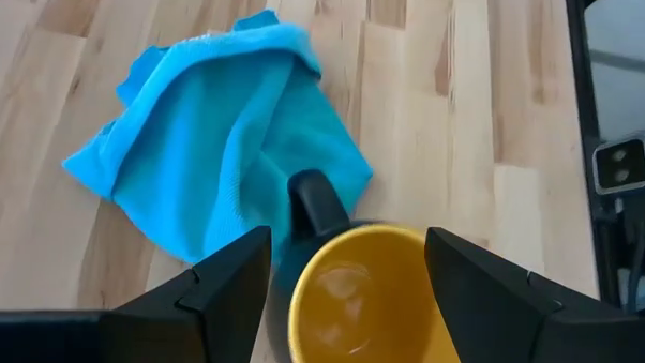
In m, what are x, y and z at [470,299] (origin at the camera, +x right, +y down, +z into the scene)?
(0.034, 0.027, 0.079)

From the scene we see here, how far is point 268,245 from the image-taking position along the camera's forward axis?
0.330 feet

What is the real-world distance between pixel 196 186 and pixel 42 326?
0.205 m

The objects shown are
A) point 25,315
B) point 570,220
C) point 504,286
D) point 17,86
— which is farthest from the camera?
point 570,220

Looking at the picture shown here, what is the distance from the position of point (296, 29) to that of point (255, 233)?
0.697ft

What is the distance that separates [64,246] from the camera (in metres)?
0.236

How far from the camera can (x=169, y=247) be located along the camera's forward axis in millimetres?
236

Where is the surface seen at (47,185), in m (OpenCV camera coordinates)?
(-0.195, 0.003, 0.244)

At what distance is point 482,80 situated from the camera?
1.117ft

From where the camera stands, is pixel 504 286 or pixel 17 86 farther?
pixel 17 86

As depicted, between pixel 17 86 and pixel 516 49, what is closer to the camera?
pixel 17 86

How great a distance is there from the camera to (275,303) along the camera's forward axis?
24.0 centimetres

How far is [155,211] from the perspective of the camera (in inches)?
9.28

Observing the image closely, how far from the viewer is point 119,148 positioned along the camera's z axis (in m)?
0.216

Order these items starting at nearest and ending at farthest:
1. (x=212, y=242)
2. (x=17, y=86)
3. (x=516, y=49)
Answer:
(x=212, y=242)
(x=17, y=86)
(x=516, y=49)

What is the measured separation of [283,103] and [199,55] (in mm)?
77

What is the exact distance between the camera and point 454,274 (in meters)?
0.086

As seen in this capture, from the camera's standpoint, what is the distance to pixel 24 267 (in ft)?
0.748

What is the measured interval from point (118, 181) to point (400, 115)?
23.0cm

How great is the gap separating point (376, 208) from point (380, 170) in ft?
0.108

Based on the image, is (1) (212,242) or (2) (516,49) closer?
(1) (212,242)

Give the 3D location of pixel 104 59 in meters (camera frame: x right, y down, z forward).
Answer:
(-0.175, -0.098, 0.277)

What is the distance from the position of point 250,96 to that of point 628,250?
1.162 feet
